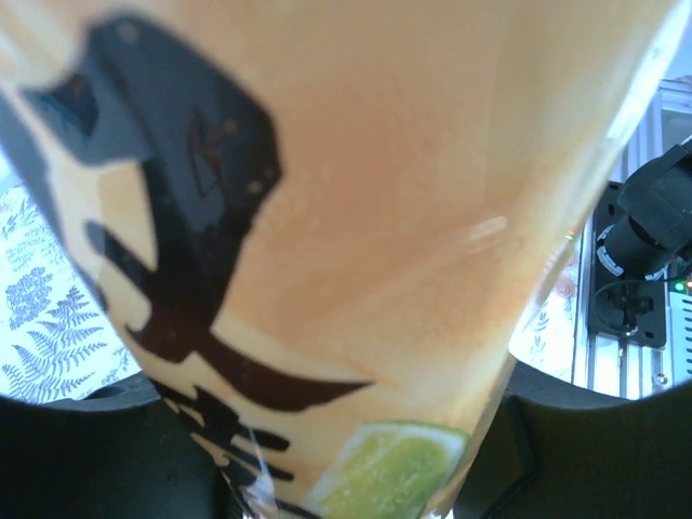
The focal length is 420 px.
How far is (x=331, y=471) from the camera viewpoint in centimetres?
7.2

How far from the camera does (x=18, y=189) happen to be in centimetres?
54.8

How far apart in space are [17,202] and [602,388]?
70.6cm

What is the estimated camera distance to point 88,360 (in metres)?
0.432

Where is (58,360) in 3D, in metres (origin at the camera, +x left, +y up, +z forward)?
(0.292, -0.104, 0.433)

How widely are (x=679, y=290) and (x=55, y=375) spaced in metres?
0.655

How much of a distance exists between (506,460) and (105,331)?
1.548ft

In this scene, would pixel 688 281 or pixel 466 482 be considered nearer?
pixel 466 482

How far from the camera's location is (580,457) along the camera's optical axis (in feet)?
0.176

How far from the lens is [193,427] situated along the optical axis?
7.3cm

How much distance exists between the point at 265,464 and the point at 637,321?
0.469m

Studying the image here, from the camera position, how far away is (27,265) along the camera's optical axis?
49.0cm

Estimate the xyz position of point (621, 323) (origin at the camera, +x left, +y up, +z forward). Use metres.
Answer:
(-0.281, -0.064, 0.422)

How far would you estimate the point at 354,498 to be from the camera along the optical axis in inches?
2.98

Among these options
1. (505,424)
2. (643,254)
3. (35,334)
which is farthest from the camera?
(35,334)

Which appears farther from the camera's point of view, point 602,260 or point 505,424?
point 602,260

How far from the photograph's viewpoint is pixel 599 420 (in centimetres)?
5.0
